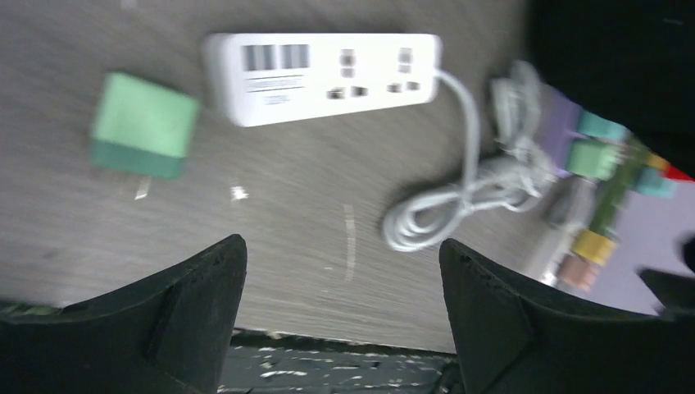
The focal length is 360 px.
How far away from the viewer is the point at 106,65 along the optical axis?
0.580ft

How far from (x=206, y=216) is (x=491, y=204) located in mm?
274

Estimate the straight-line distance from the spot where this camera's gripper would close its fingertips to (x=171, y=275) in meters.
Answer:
0.070

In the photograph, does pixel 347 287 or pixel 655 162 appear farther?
pixel 655 162

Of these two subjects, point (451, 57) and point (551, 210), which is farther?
point (551, 210)

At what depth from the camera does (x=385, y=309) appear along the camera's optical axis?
1.262 ft

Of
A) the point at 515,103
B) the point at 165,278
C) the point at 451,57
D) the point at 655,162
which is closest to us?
the point at 165,278

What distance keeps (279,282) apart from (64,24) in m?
0.210

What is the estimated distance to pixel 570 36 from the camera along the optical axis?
309 millimetres

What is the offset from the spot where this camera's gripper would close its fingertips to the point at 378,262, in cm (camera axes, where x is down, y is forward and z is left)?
(4.4, 20.1, -3.3)

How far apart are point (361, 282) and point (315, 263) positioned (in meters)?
0.066

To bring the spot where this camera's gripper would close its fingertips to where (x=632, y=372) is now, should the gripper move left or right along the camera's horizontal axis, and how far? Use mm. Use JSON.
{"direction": "right", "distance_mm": 45}

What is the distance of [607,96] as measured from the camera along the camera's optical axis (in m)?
0.321

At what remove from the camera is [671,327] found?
0.146ft

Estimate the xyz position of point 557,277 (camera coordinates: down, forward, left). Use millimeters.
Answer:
(125, 562, -337)

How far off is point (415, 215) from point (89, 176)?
24.8 centimetres

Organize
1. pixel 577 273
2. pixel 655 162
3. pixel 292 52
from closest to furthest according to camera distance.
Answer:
pixel 292 52
pixel 577 273
pixel 655 162

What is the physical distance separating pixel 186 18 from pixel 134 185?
0.319ft

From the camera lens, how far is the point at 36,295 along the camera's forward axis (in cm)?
19.4

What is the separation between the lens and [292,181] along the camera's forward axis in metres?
0.263

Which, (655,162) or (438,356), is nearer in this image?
(438,356)

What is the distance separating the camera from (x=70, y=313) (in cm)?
6.4

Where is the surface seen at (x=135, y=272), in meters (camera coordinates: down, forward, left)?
(0.046, 0.220, 0.132)

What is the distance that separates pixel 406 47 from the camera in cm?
24.2

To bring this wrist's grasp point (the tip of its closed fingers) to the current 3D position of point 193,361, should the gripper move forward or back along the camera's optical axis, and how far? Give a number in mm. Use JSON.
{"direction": "back", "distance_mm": 52}

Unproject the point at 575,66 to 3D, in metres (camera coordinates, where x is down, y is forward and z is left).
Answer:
(-0.121, 0.319, -0.208)

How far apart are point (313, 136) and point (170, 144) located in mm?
104
